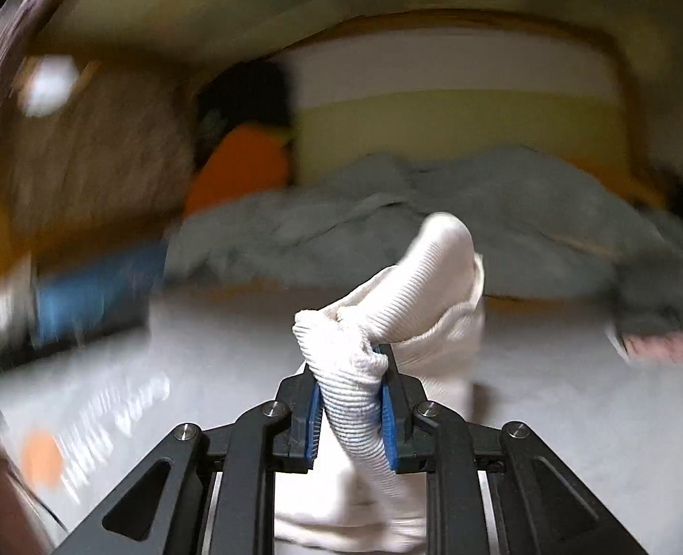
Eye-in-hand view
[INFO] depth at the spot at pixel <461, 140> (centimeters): 93.8
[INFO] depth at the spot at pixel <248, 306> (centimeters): 57.0
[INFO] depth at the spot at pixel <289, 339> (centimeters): 44.5
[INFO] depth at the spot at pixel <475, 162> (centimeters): 82.0
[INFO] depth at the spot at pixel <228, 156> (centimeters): 101.4
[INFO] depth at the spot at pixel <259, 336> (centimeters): 45.5
